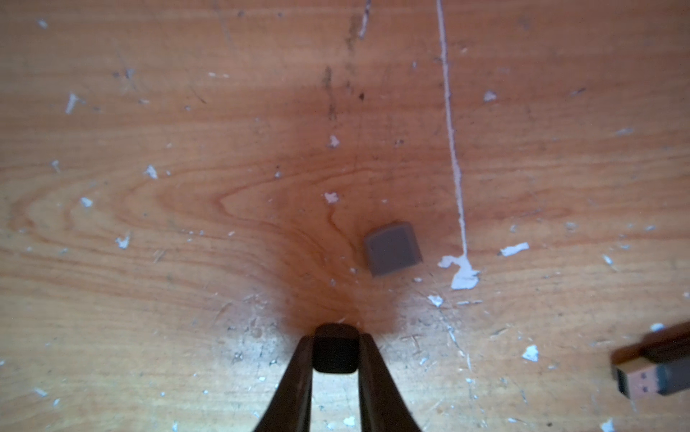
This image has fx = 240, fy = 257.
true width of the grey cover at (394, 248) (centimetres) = 1.9
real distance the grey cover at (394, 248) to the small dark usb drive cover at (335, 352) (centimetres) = 4.4
